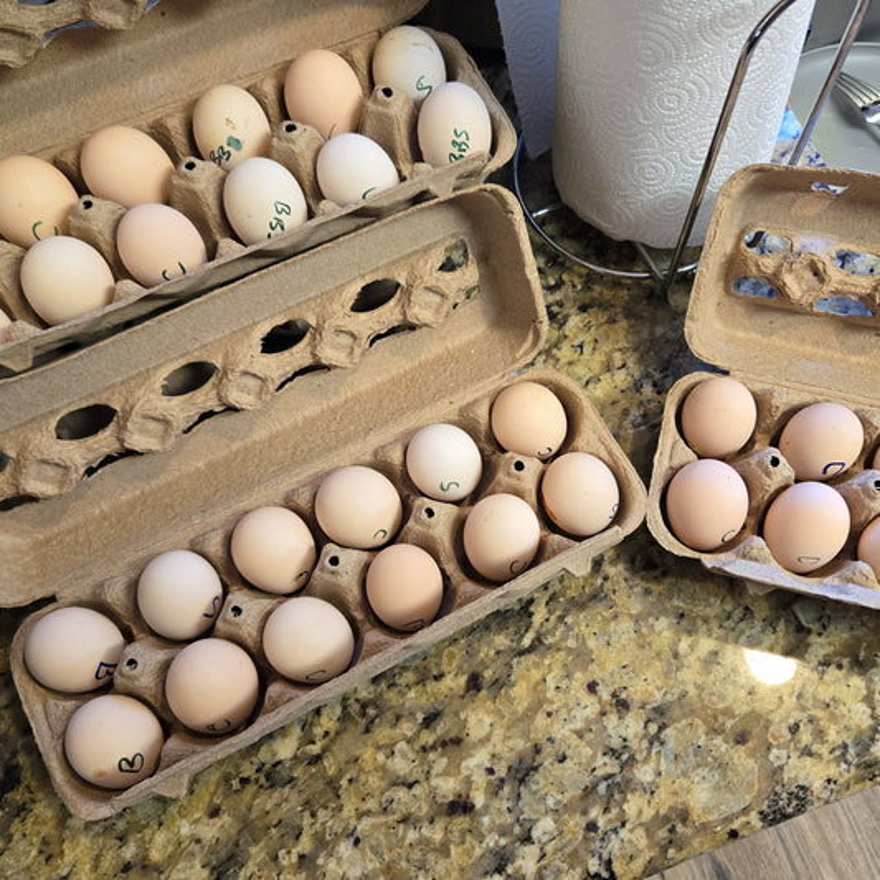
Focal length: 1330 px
What is the true 3D distance from the egg at (73, 649) to the partially filled egg carton at (329, 588)? Use centimeters. No need to be exact. Leave out the unit.
12
Looking at this photo, what's the depth of the partially filled egg carton at (329, 588)? Use centimeters. No need to be exact. Leave out the unit.
63
From the camera, how far is the egg at (73, 649)? Use centimeters. No need to be exact. Leave out the unit.
61
How far away does point (813, 453) sit from the point where this was shot? Use centimeters. No need to be exact. Leave out the unit.
65
distance from camera to point (827, 463)? Use centimeters. No need to be exact. Leave out the unit.
65
Please tell me the depth of point (567, 646) as seen from the camera. Use centimeters. No need to be exact. Leave out the unit.
66
100 centimetres — is point (506, 567) closer than that to the camera? Reply YES or NO.
YES
